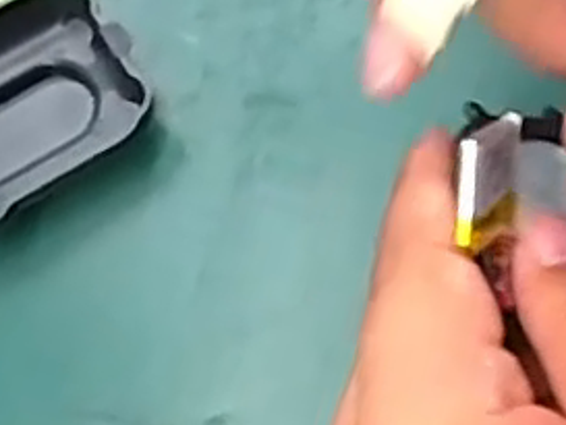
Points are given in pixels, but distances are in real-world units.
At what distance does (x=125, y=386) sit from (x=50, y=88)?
0.294 ft

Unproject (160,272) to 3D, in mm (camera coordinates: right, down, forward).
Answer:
(-35, 17, 354)

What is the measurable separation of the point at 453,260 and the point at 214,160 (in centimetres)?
15.4

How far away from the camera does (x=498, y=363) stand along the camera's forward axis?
200mm

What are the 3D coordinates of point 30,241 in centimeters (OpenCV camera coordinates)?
(-7.2, 0.8, 35.6)

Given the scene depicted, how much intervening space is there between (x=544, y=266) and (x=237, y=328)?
0.461 ft

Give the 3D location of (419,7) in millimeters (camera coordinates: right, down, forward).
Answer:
(21, -32, 189)

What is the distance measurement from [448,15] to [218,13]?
0.19 metres

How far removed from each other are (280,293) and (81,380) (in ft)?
0.20

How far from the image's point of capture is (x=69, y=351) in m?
0.35

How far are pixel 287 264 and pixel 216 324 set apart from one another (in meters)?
0.03

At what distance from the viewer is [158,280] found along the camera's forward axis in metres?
0.35

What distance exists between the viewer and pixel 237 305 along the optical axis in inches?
13.82

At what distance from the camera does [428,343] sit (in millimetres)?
202

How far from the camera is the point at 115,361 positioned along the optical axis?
0.35 meters

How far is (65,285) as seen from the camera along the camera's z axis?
1.161 feet

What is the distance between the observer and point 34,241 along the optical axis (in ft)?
1.17

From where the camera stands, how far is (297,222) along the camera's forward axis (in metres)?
0.36
